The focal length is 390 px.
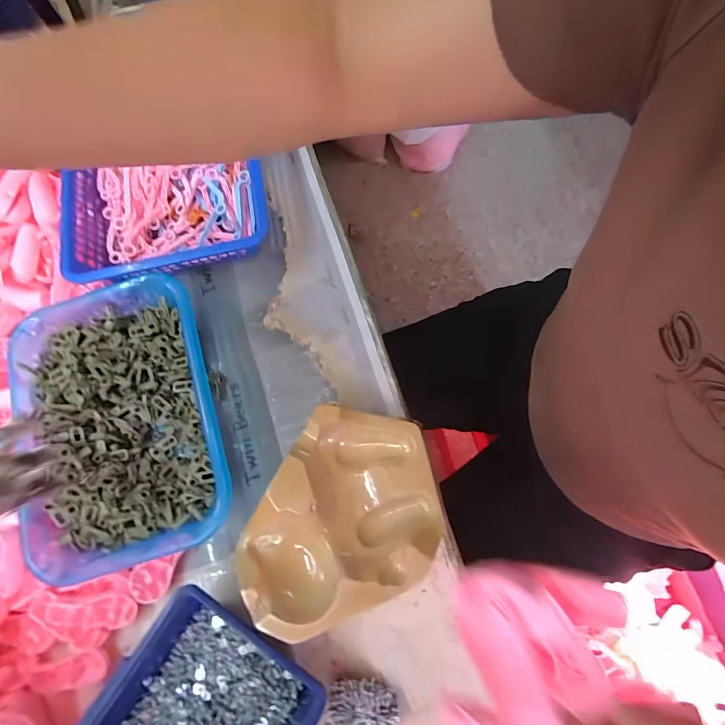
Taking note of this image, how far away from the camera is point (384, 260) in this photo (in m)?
1.22

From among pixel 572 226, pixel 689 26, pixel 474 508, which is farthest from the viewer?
pixel 572 226

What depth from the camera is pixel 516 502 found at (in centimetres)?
48.5

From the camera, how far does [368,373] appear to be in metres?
0.40

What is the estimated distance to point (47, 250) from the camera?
0.43 m

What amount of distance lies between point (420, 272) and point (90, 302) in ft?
3.12

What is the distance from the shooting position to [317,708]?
0.893 ft

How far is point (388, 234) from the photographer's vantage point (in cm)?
123.9

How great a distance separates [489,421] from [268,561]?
37.0 centimetres

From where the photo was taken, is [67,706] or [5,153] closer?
[5,153]

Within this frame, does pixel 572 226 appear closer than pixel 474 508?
No

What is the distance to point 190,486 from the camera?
1.135 feet

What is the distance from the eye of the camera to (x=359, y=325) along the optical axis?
0.42 m

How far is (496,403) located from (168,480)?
43.9cm

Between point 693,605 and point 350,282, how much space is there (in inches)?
36.79

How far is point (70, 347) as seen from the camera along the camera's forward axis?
1.176 feet

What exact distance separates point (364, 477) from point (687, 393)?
23.6 cm

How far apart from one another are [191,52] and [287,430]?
0.29 m

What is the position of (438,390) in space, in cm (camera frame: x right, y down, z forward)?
(11.3, 4.2, 58.8)

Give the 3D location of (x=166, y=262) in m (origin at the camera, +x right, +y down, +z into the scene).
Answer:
(-0.192, -0.098, 0.381)

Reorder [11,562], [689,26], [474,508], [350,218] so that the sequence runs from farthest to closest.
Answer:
[350,218] > [474,508] > [11,562] > [689,26]

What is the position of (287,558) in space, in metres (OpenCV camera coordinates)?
(-0.064, 0.171, 0.332)
